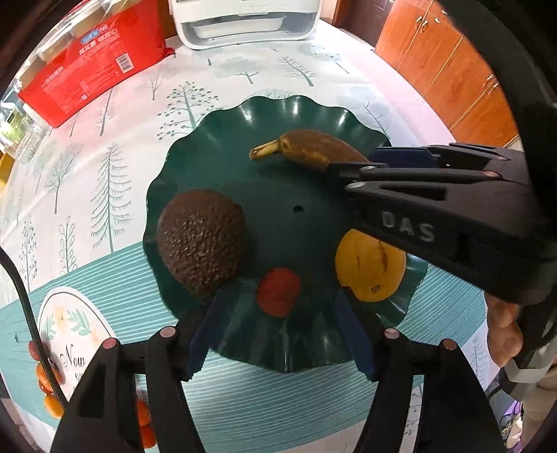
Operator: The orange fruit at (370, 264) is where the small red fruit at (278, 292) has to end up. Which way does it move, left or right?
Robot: right
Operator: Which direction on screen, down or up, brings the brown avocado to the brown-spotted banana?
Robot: up
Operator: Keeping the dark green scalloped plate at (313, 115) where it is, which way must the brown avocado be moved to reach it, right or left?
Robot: right
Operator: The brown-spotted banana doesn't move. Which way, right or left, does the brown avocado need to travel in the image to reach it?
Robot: right
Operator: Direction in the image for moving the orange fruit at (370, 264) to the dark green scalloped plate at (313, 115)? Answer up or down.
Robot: up
